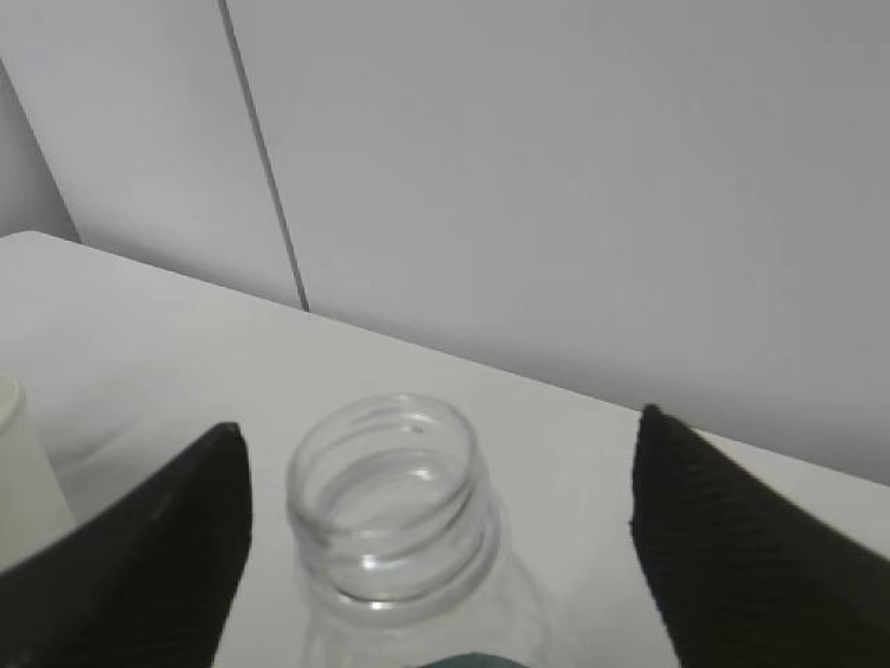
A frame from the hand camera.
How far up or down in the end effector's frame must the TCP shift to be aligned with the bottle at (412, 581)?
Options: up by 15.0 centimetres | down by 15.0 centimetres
down by 15.0 centimetres
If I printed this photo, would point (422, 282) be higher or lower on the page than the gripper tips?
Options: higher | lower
higher
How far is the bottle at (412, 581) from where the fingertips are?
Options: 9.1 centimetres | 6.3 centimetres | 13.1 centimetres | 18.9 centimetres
18.9 centimetres
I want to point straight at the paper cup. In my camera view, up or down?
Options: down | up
down
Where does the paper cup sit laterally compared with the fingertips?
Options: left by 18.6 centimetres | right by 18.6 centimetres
left by 18.6 centimetres
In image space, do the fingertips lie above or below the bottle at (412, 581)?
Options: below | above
above
